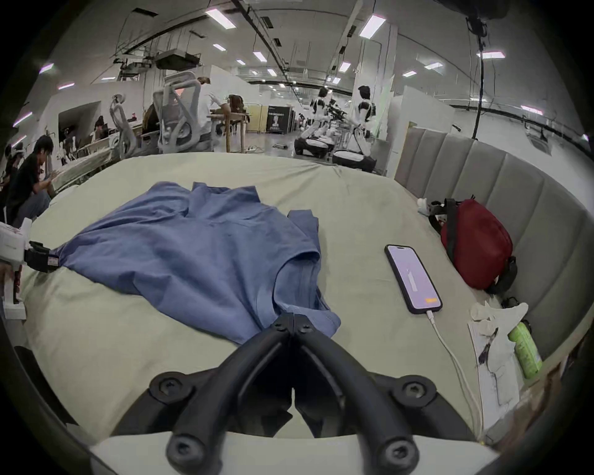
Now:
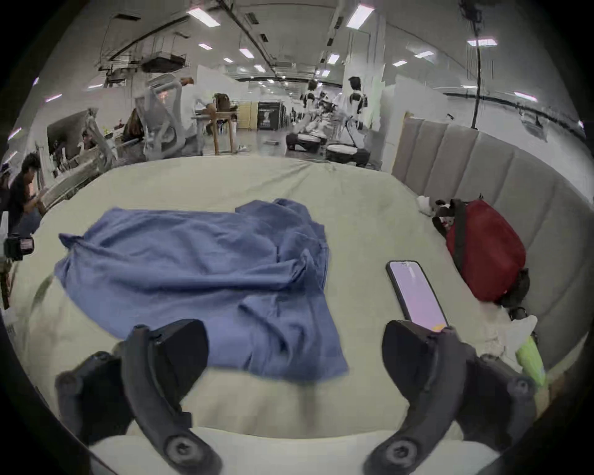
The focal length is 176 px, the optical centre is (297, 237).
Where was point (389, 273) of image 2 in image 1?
[386, 254]
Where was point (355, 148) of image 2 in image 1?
[362, 156]
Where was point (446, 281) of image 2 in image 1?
[439, 267]
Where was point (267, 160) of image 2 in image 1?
[278, 160]
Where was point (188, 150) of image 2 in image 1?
[201, 146]
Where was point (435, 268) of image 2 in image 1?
[428, 256]
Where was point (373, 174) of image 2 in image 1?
[377, 177]
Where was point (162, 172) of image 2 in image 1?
[179, 163]
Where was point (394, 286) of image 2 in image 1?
[390, 265]
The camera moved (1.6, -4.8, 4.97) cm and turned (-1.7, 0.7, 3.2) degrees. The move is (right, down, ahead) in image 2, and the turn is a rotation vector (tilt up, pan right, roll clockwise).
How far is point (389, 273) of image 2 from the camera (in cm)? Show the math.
Same point in image 1: (386, 254)
Lens distortion: too large to triangulate
Depth ≈ 27.6 cm
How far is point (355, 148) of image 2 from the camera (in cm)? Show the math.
Same point in image 1: (362, 156)
Lens distortion: too large to triangulate
Depth ≈ 246.1 cm
